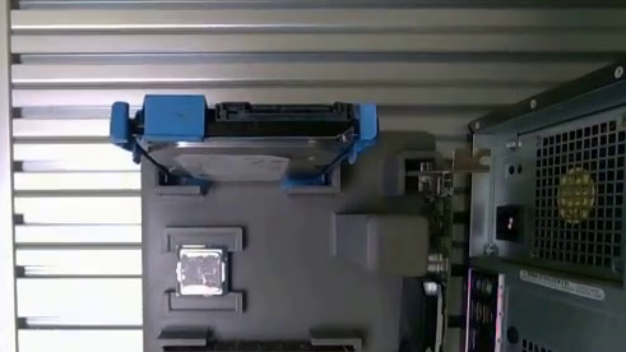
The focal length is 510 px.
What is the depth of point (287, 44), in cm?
36.8
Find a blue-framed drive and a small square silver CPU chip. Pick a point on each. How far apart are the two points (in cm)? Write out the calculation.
Blue-framed drive: pixel (202, 146), depth ≈ 22.4 cm
Small square silver CPU chip: pixel (202, 264), depth ≈ 35.7 cm
Difference across the image ≈ 6.0 cm
Depth difference = 35.7 - 22.4 = 13.3 cm
Straight-line distance = √(difference across the image² + depth difference²) = √(6.0² + 13.3²) = 14.6 cm
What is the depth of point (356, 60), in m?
0.369
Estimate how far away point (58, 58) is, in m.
0.369
